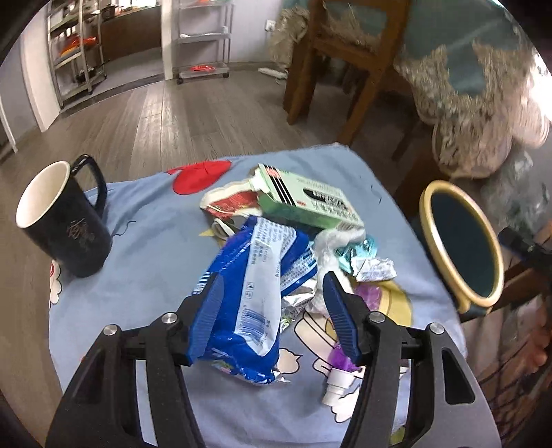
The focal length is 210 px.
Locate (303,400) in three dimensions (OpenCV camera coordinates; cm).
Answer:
(2.8, 16.4, 14.7)

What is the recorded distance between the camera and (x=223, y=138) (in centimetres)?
72.2

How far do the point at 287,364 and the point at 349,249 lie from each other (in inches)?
5.65

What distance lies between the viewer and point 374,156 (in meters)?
0.793

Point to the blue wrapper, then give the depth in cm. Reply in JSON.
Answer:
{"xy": [248, 293], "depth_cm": 13.7}

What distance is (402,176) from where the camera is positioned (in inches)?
29.70

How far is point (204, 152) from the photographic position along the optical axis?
2.178 feet

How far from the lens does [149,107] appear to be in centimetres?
84.2

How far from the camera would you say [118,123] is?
74.5 centimetres

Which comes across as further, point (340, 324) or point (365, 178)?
point (365, 178)

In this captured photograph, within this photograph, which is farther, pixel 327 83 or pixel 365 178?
pixel 327 83

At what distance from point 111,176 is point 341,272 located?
754 millimetres

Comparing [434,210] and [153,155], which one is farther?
[153,155]

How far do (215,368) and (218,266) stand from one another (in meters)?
0.106

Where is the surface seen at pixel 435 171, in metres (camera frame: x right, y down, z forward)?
(0.370, -0.125, 0.368)

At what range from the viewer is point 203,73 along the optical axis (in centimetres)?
105.1

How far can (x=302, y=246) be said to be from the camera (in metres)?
0.175

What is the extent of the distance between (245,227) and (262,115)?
84.5 cm

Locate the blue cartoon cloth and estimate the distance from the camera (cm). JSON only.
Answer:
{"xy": [148, 241], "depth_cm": 21.1}
